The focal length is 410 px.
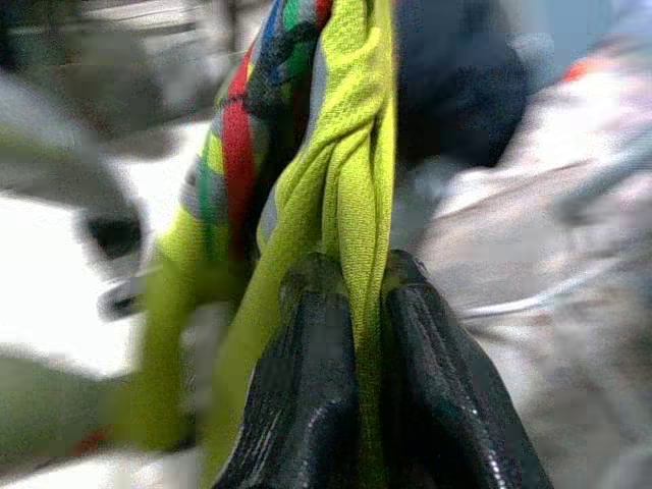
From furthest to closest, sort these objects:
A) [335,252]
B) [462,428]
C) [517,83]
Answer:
[517,83] > [335,252] > [462,428]

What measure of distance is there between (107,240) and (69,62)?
58.7cm

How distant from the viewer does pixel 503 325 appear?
99.3 cm

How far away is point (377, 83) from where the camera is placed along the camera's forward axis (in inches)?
3.65

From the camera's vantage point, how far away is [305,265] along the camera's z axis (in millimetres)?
84

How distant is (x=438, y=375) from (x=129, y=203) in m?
0.617

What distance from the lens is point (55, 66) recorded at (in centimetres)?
90.6

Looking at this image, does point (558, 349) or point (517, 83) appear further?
point (558, 349)

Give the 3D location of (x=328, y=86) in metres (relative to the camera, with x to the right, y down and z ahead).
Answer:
(0.001, -0.036, 0.095)

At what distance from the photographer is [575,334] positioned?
1016 millimetres

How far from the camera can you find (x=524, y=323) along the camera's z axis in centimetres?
100.7

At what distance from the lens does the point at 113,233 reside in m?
0.575

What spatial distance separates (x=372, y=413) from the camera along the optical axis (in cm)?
7.3

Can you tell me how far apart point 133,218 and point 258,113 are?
549 mm

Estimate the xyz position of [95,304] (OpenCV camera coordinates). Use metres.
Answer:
(-0.479, 0.133, 0.856)

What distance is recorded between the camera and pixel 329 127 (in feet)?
0.298

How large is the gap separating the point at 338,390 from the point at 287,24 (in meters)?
0.096

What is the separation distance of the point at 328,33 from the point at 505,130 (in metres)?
0.474

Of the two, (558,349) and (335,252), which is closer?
(335,252)

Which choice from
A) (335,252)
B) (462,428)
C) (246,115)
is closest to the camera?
(462,428)

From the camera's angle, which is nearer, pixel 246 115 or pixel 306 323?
pixel 306 323

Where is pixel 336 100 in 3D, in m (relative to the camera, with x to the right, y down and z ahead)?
(0.003, -0.032, 0.093)

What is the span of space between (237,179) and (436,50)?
1.358ft
